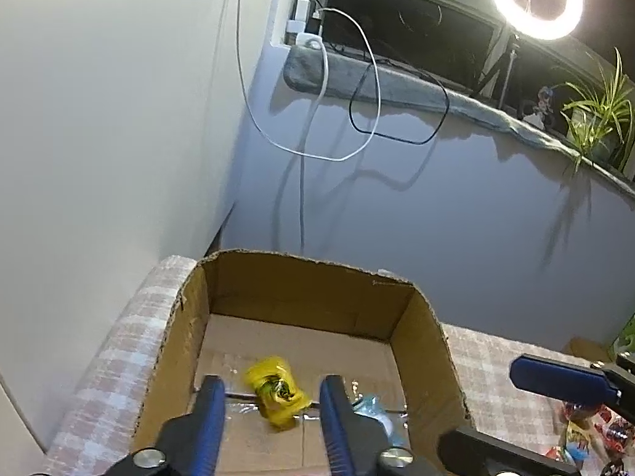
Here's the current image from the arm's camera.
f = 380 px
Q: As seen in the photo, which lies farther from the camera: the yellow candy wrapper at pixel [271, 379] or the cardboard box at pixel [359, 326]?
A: The cardboard box
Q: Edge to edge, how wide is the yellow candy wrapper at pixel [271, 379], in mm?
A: 27 millimetres
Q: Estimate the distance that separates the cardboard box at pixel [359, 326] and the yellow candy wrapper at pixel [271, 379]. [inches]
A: 4.0 inches
